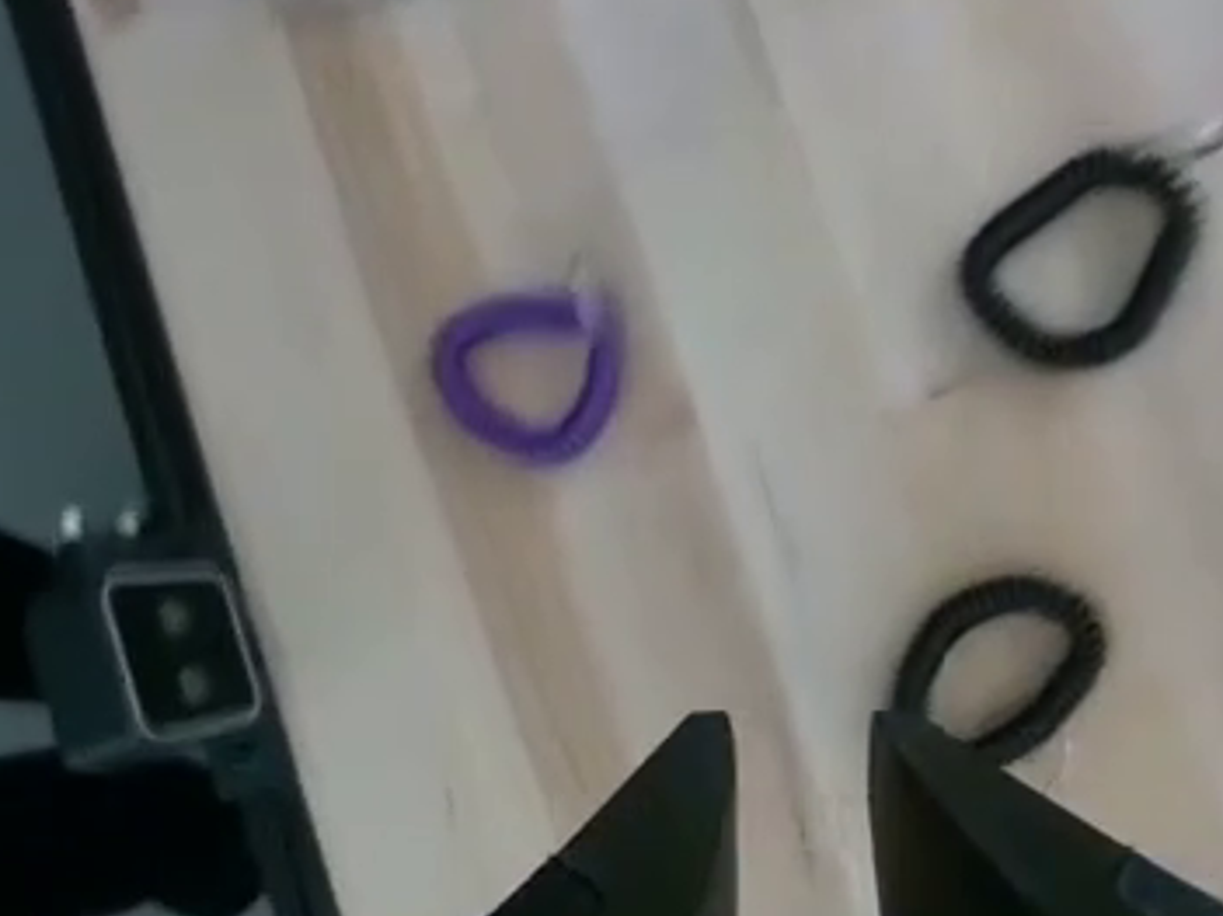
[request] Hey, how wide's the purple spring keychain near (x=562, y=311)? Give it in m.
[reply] 0.049 m
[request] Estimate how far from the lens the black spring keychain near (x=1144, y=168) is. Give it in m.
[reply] 0.258 m
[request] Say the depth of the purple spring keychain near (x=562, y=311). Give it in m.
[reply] 0.291 m
